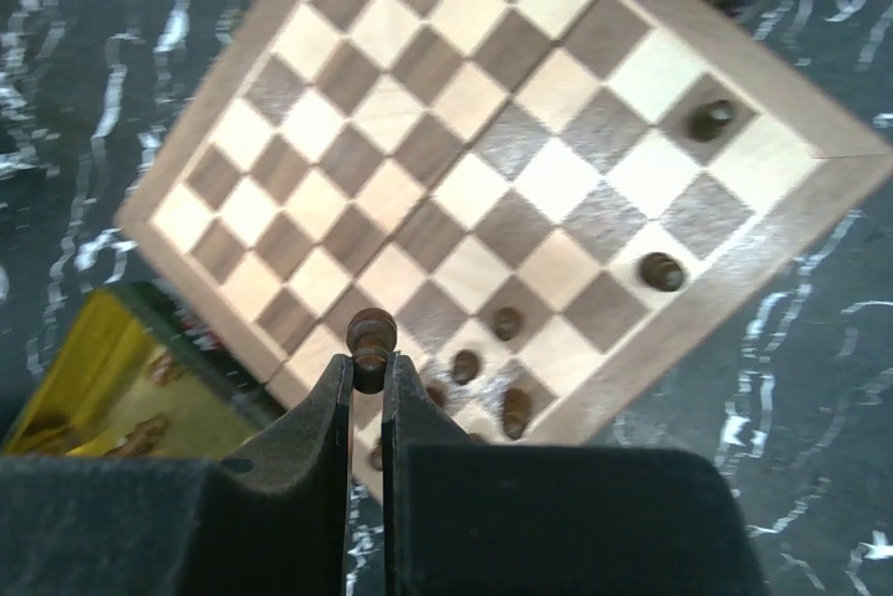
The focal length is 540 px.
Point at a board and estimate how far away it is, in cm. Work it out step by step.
Pixel: (433, 162)
Endpoints: (118, 222), (835, 222)
Span in the image = 835 - 118 = 717 px
Physical span ≈ 37.6 cm
Distance from the camera = focal length × physical span / span in the image = 540 × 37.6 / 717 = 28.3 cm
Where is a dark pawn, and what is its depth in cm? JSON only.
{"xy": [660, 270], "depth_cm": 23.7}
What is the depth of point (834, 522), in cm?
26.3
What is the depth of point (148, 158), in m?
0.349
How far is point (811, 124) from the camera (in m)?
0.226
